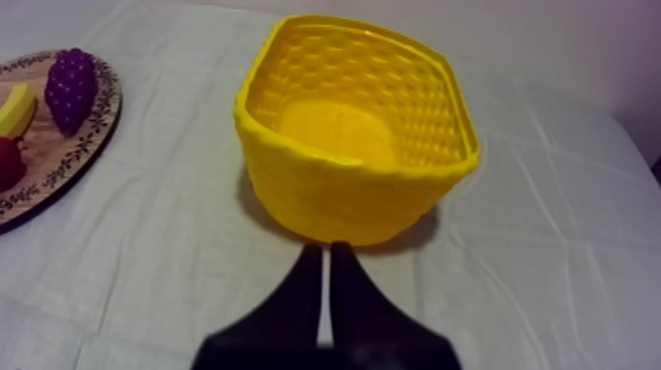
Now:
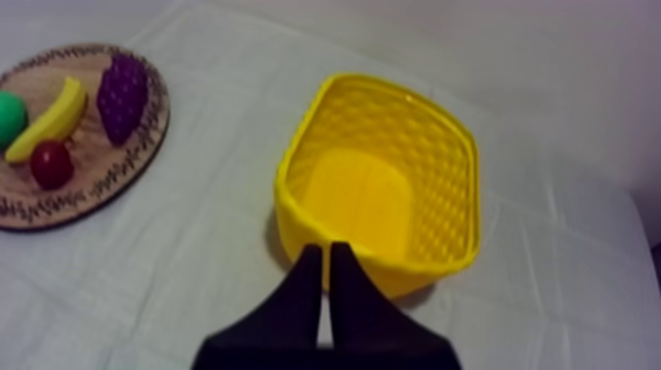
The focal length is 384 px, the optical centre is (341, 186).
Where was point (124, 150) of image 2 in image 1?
[77, 138]
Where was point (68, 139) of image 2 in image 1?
[19, 139]
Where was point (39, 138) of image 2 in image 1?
out of view
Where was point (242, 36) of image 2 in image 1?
[189, 23]
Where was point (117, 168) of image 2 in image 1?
[70, 156]
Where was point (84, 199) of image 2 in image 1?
[37, 191]
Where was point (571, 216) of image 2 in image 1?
[563, 142]
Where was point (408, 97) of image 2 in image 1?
[367, 32]
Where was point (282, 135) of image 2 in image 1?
hidden
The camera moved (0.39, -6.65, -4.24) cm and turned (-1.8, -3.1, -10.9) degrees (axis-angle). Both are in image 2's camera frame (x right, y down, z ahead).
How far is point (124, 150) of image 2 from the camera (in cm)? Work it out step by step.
Match in image 1: (77, 138)
Lens distortion: too large to triangulate
Estimated depth ≈ 36.7 cm
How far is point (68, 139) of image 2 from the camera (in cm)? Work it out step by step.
Match in image 1: (19, 139)
Lens distortion: too large to triangulate
Estimated depth ≈ 35.7 cm
